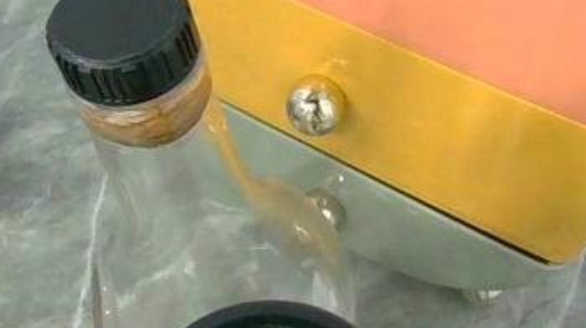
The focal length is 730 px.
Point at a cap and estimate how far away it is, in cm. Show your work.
Pixel: (123, 42)
Endpoints: (59, 69), (189, 4)
Size in the image = sqrt((189 - 59)^2 + (69 - 4)^2) = 145 px
Actual size: about 2.8 cm
Depth = focal length * actual size / size in the image = 730 * 2.8 / 145 = 14.1 cm
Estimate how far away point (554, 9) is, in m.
0.198
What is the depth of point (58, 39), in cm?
13.8
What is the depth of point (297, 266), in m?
0.240
